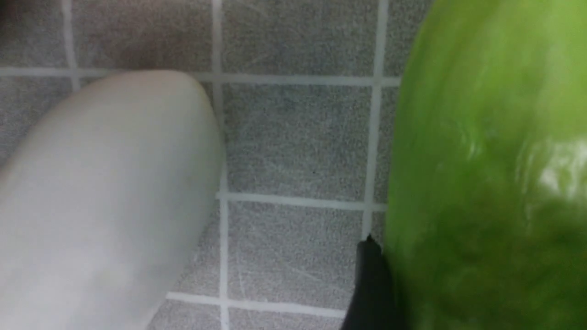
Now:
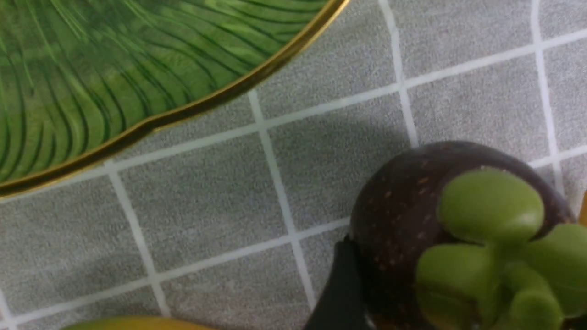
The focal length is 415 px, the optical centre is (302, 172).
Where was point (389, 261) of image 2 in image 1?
moved
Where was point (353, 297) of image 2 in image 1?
on the gripper
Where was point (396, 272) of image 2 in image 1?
moved
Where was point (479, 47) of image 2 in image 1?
out of view
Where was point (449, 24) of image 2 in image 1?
out of view
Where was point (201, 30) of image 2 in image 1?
out of view
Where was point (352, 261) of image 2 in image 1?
on the gripper
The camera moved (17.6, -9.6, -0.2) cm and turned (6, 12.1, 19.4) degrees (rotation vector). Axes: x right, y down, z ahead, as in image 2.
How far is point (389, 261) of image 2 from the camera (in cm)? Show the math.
In image 1: it moved, so can't triangulate
Depth: about 10.0 cm
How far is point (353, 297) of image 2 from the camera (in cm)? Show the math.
In image 1: it moves with the camera, so can't triangulate
Depth: about 8.7 cm
